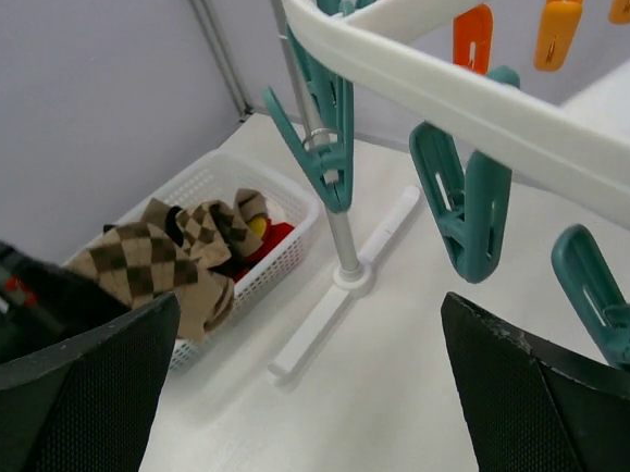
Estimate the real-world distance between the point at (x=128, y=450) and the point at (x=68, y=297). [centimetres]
20.1cm
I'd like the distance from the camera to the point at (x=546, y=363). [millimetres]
86mm
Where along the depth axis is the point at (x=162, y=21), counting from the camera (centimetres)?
79.2cm
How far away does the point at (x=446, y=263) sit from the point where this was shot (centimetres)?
60.9cm
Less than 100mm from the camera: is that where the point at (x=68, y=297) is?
No
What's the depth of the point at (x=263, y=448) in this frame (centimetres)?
50.6cm
